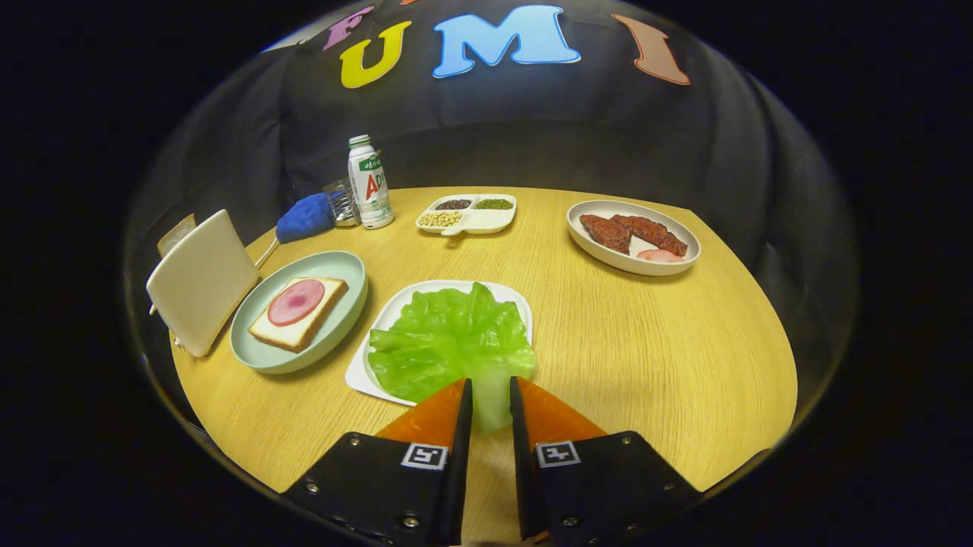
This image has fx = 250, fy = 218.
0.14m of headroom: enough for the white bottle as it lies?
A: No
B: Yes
A
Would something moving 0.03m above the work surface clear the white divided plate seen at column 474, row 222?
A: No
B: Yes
B
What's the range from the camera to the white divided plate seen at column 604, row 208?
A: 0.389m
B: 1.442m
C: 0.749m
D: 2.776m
A
